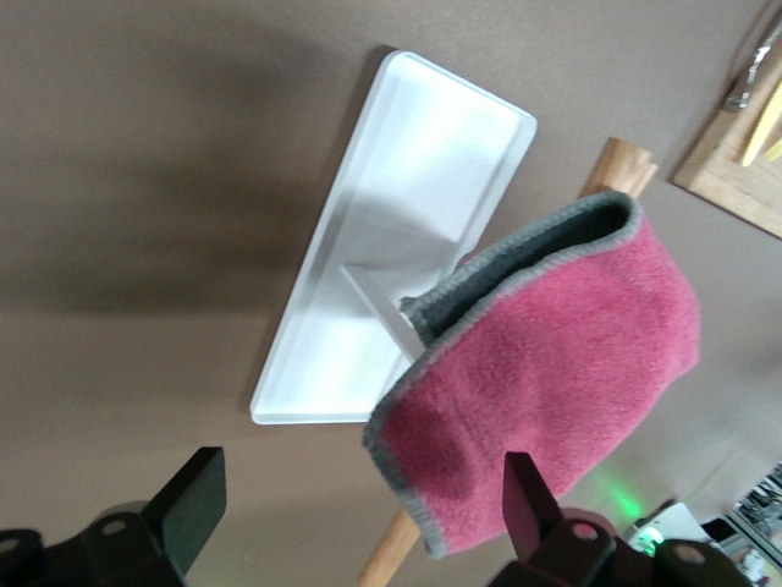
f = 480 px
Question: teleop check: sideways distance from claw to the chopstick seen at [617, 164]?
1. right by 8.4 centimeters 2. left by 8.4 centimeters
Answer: 1

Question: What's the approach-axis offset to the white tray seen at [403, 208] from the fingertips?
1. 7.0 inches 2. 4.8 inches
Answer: 2

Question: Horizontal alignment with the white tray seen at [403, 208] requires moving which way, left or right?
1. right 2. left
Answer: 1

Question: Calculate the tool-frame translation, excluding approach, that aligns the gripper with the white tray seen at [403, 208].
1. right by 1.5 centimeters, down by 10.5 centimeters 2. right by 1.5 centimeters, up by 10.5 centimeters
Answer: 2

